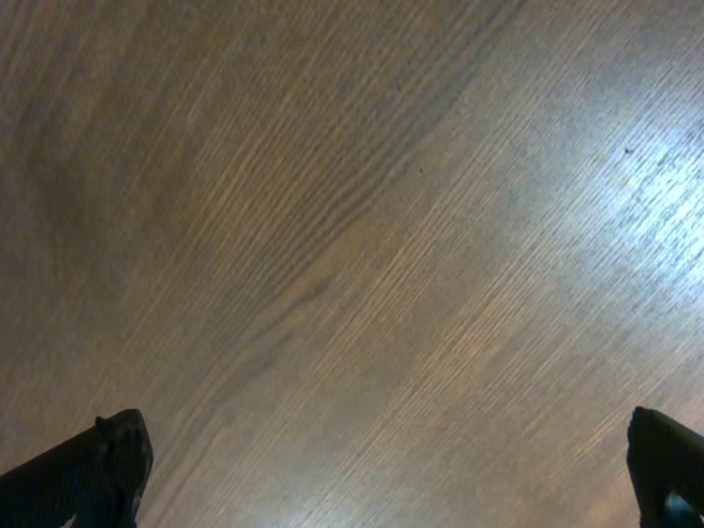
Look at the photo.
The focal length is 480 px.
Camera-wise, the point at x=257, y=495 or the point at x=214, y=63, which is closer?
the point at x=214, y=63
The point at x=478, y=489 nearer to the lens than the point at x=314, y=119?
no
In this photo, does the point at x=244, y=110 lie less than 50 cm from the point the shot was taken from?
yes
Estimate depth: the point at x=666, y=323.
24.9 cm
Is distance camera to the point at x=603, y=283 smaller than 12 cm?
no
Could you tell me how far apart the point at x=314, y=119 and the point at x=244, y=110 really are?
3.2 cm
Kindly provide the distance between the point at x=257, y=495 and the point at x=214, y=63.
23.8 cm
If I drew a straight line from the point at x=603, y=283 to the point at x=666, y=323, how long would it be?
4.6 cm
